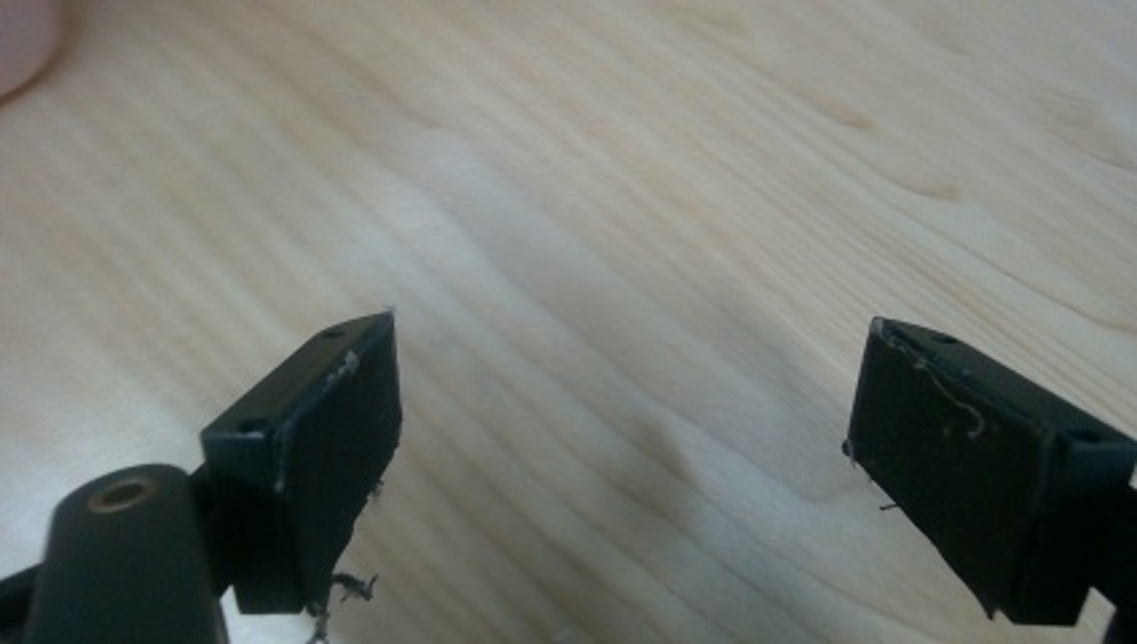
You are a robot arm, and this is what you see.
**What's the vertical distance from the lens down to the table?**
0.122 m.

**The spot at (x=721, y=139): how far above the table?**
0.000 m.

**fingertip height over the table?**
0.019 m.

